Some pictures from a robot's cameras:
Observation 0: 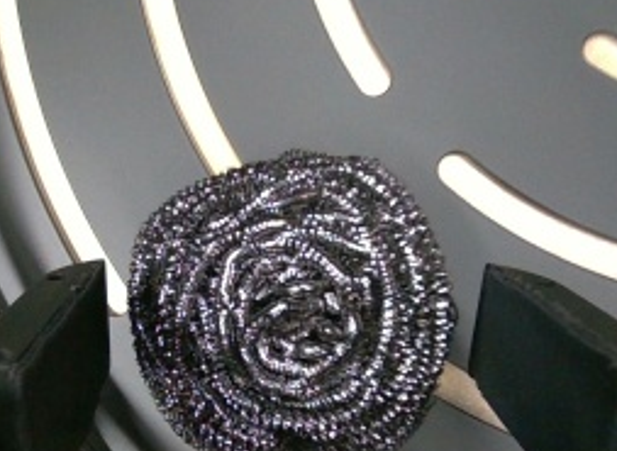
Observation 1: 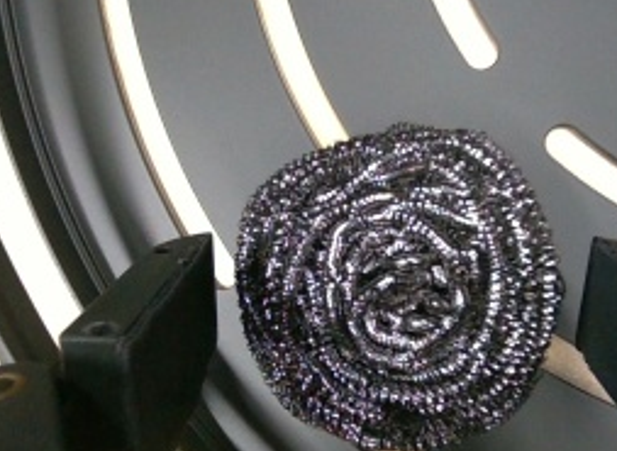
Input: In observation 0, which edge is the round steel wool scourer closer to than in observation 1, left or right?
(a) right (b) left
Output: b
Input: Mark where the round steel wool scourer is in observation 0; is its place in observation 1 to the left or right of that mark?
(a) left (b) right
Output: b
